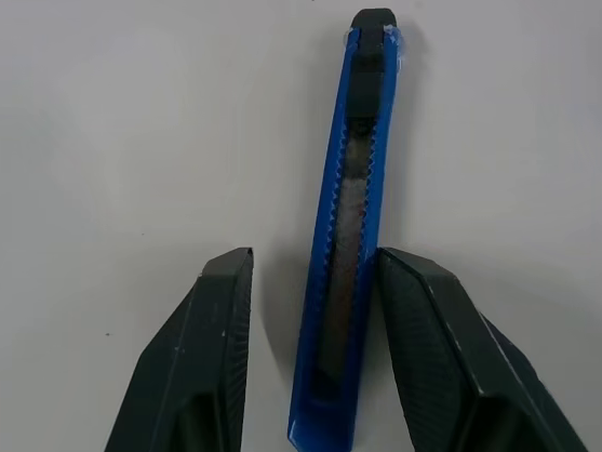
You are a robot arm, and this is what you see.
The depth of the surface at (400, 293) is 9 cm.
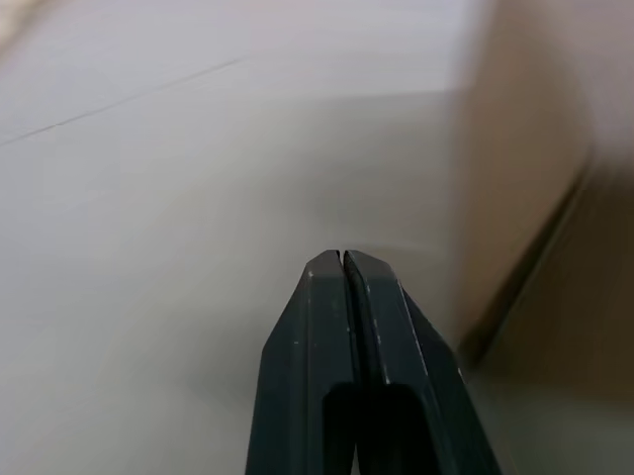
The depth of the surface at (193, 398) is 8 cm.
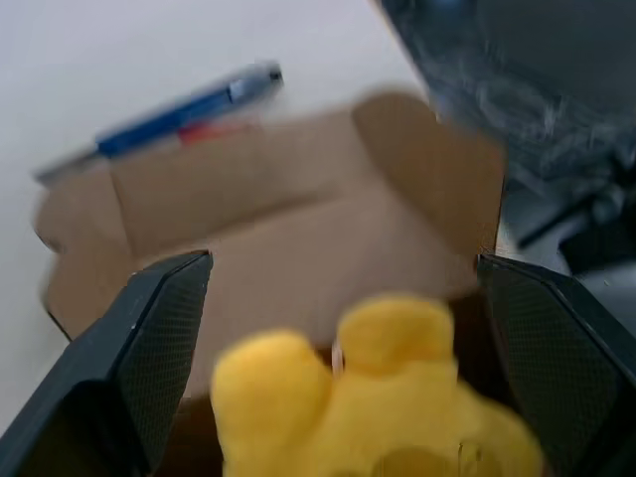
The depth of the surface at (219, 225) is 21 cm.
